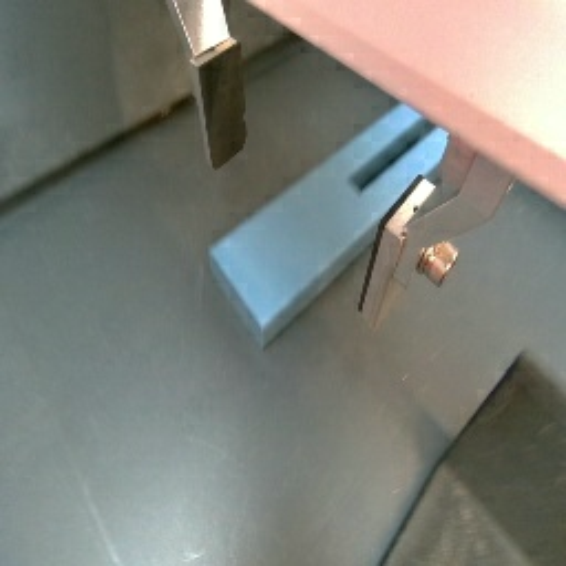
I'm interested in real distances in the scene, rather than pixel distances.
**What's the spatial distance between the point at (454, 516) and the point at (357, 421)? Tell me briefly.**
Best guess: 4.0cm.

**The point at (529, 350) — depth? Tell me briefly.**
Close to 15.6cm.

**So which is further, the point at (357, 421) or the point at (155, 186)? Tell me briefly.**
The point at (155, 186) is further away.

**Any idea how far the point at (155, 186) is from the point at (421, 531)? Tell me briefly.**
Close to 17.5cm.

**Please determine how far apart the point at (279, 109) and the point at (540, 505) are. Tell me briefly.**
It's about 20.2cm.

